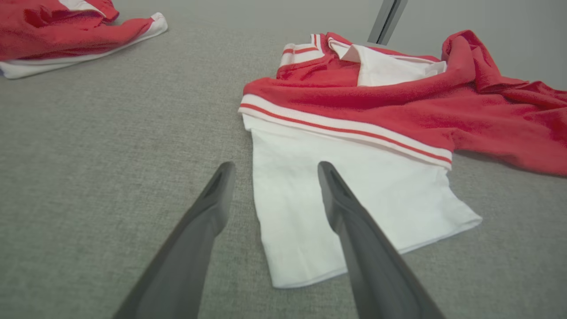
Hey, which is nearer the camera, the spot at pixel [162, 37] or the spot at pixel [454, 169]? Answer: the spot at pixel [454, 169]
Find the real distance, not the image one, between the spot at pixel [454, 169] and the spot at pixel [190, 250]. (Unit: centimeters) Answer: approximately 19.3 cm
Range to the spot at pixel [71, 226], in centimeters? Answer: approximately 10.8 cm
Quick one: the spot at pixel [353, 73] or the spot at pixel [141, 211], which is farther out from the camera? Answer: the spot at pixel [353, 73]
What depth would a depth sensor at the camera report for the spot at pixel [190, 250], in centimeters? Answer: approximately 6.4 cm
